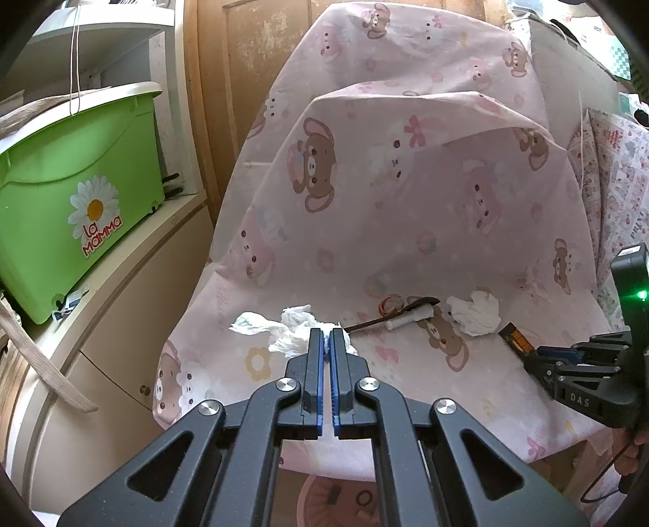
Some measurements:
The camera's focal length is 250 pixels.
[request] What's the as-the-crow-flies distance from the cream cabinet seen at <122, 308> to the spot at <147, 111>?
A. 37 cm B. 82 cm C. 55 cm
[reply] A
[request] Tell me how far into the scene the cream cabinet seen at <122, 308> sits, measured from the camera.
A. 30 cm B. 8 cm C. 15 cm
[reply] A
[request] Which of these two is further from the camera: the spot at <369, 178>, the spot at <226, 199>?
A. the spot at <369, 178> B. the spot at <226, 199>
[reply] B
[request] Find the depth of the spot at <479, 268>.
A. 57 cm B. 268 cm C. 26 cm D. 123 cm
[reply] C
